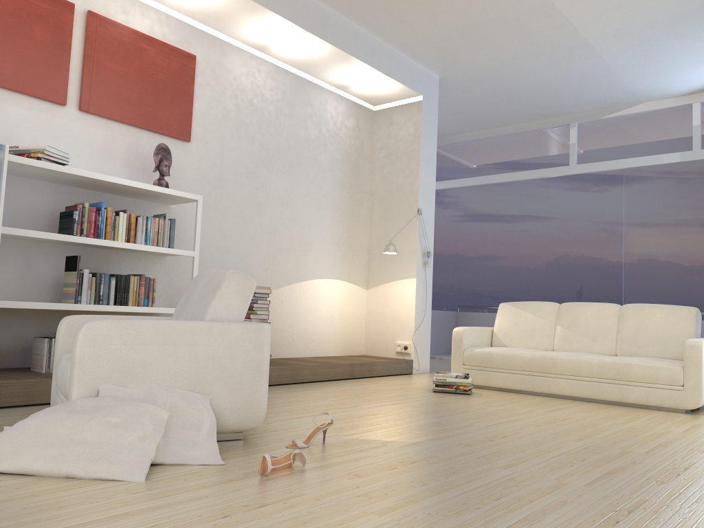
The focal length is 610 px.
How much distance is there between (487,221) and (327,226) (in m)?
7.38

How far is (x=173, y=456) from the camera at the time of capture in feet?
8.16

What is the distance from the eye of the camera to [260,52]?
6.15m

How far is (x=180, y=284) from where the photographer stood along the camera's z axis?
536 cm

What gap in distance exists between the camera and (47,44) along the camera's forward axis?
4.47 metres

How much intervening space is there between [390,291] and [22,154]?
4.20m

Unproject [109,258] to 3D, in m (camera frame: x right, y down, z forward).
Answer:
(-1.93, -0.04, 4.86)

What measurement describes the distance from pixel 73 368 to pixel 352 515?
135 centimetres

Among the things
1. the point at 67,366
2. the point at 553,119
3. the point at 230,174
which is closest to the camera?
the point at 67,366

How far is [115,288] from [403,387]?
8.68 ft

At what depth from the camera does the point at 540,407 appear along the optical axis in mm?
4651

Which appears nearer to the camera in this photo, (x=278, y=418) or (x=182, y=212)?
(x=278, y=418)

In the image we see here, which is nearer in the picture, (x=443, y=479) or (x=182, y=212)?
(x=443, y=479)

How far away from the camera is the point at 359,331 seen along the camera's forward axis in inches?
286

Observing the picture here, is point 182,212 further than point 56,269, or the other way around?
point 182,212

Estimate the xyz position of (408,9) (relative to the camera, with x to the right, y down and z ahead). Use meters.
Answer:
(0.54, -2.44, 5.85)

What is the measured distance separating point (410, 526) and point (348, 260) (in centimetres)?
535

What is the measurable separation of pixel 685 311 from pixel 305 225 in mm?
3727

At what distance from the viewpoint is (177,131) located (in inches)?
209

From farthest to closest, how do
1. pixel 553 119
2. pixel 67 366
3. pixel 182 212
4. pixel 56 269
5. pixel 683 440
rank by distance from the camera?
pixel 553 119, pixel 182 212, pixel 56 269, pixel 683 440, pixel 67 366

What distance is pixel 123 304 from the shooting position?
4.52 metres

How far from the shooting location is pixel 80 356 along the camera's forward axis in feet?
8.36

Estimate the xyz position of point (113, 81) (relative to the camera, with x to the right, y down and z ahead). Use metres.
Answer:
(-1.90, -1.46, 4.87)
